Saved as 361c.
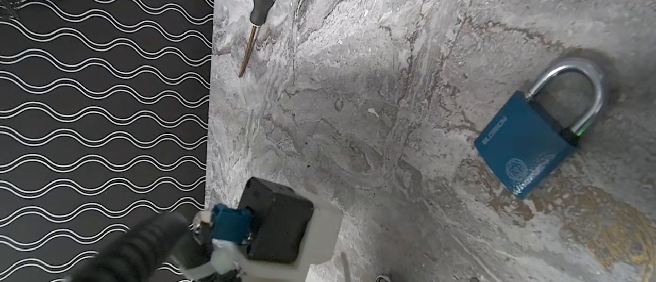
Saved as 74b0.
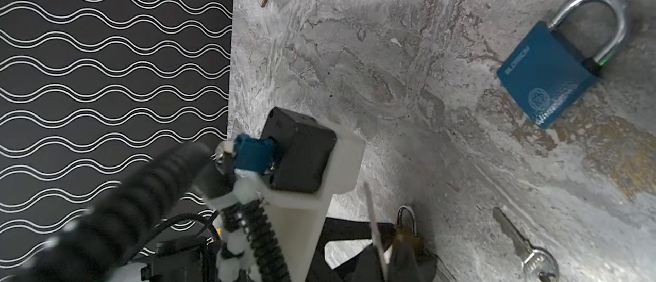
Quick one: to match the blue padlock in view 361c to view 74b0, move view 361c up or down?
up
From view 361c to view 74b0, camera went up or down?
down
